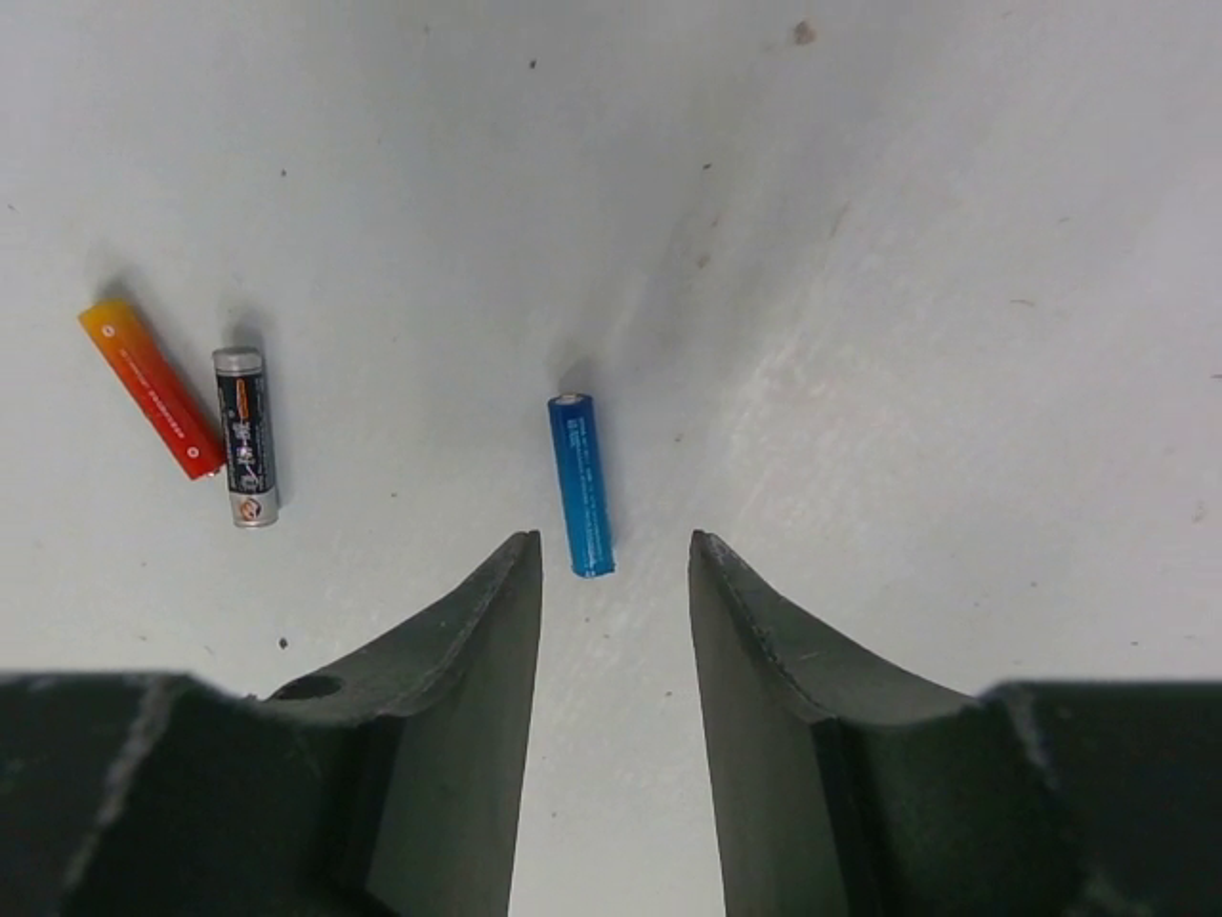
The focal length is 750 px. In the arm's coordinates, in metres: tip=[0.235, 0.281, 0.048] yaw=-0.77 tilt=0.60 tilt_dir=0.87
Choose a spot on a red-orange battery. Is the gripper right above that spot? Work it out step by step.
Red-orange battery: pixel (111, 323)
Where the gripper would land: (622, 491)
Error right in the picture ≈ -0.110 m
Error up in the picture ≈ 0.043 m
Picture right, in the arm's axes = (cos(yaw), sin(yaw)) = (cos(-0.77), sin(-0.77)) = (0.718, -0.696)
Picture up, in the arm's axes = (-sin(yaw), cos(yaw)) = (0.696, 0.718)
Move = error right × picture right + error up × picture up = -0.110 × (0.718, -0.696) + 0.043 × (0.696, 0.718) = (-0.049, 0.107) m
New position = tip + move = (0.235, 0.281) + (-0.049, 0.107) = (0.186, 0.388) m
Length of the move = √((-0.049)² + 0.107²) = 0.118 m
Lined up (within 0.02 m)? 0.118 ≥ 0.02, so no
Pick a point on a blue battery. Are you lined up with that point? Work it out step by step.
Blue battery: pixel (575, 438)
Where the gripper would land: (622, 491)
Error right in the picture ≈ -0.010 m
Error up in the picture ≈ 0.016 m
Picture right, in the arm's axes = (cos(yaw), sin(yaw)) = (cos(-0.77), sin(-0.77)) = (0.718, -0.696)
Picture up, in the arm's axes = (-sin(yaw), cos(yaw)) = (0.696, 0.718)
Move = error right × picture right + error up × picture up = -0.010 × (0.718, -0.696) + 0.016 × (0.696, 0.718) = (0.004, 0.018) m
New position = tip + move = (0.235, 0.281) + (0.004, 0.018) = (0.239, 0.299) m
Length of the move = √(0.004² + 0.018²) = 0.018 m
Lined up (within 0.02 m)? 0.018 < 0.02, so yes
